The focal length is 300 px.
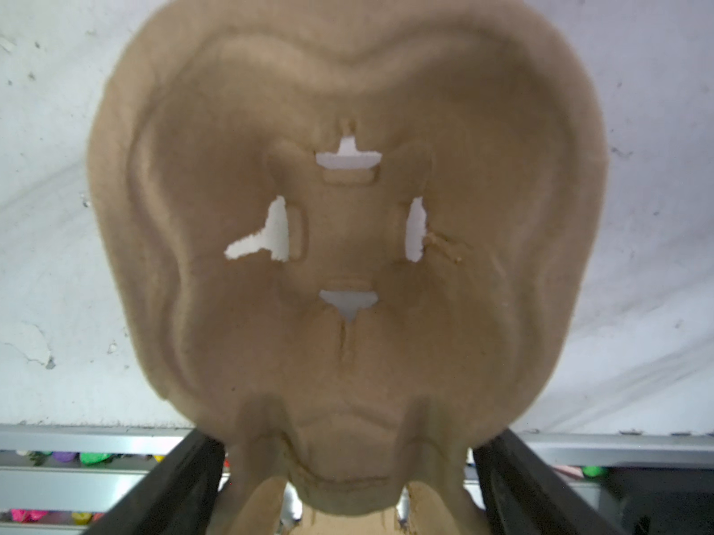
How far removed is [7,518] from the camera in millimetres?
144

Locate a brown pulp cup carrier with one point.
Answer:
(349, 232)

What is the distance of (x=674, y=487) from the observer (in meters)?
0.134

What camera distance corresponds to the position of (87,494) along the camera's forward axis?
0.137 m

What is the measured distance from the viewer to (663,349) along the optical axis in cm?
12.1

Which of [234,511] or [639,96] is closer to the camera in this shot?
[234,511]

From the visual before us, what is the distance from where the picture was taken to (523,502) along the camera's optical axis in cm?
7.1

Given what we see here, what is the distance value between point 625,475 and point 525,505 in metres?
0.105

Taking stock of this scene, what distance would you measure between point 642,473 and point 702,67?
14.9 cm

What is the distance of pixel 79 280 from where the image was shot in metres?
0.116

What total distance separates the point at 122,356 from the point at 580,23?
205 mm

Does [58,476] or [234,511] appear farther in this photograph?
[58,476]

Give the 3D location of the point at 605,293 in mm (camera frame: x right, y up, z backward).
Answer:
(94, -9, -117)

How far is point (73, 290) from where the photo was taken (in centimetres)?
11.7

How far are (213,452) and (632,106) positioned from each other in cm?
16.6

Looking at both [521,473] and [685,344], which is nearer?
[521,473]

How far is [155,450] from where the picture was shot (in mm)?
131

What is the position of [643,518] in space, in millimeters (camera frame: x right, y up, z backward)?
(120, -98, -133)
